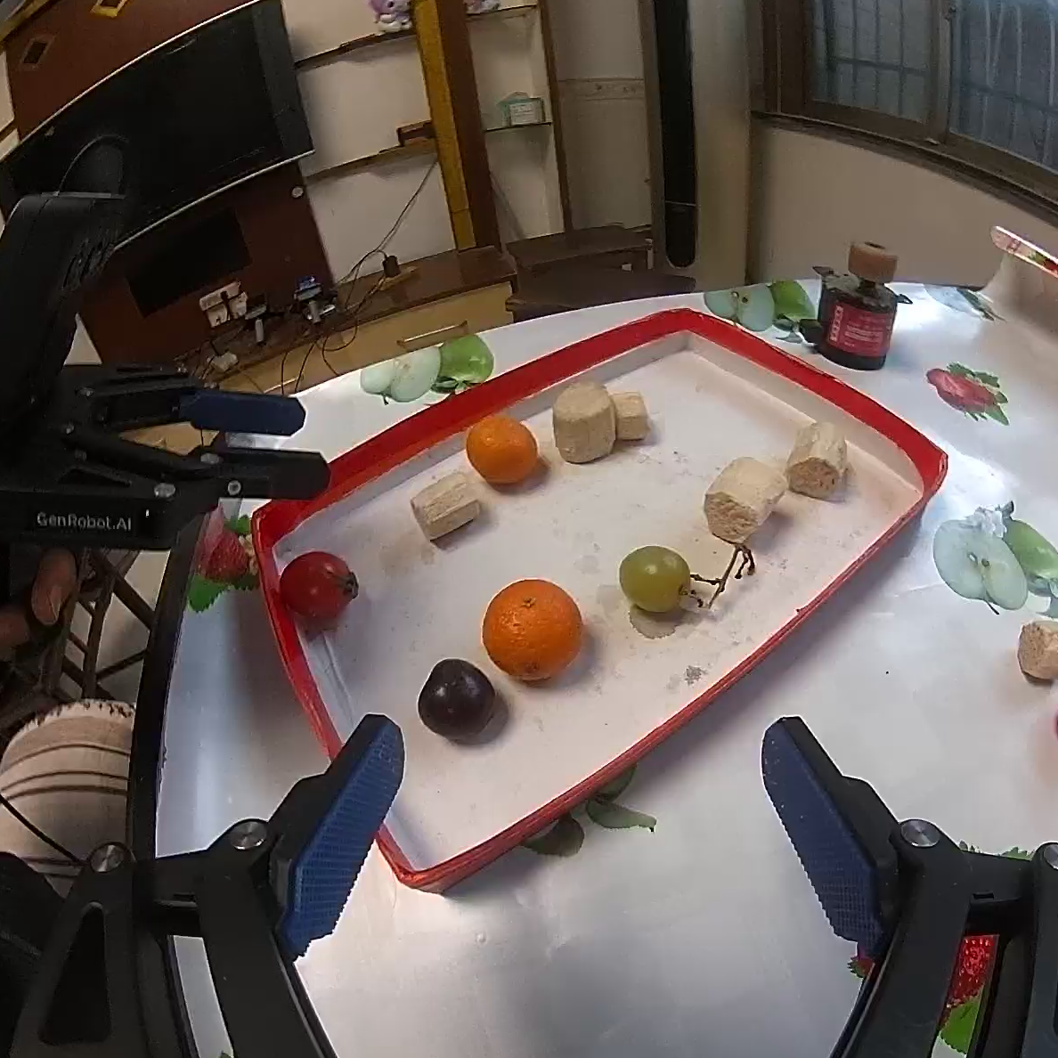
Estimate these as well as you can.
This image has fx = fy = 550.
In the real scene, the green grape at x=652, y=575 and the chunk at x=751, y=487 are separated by 6.1 cm, point to point.
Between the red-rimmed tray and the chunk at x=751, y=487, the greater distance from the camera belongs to the red-rimmed tray.
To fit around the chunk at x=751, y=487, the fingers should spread 3.9 cm.
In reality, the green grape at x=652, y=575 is 2.7 cm wide.
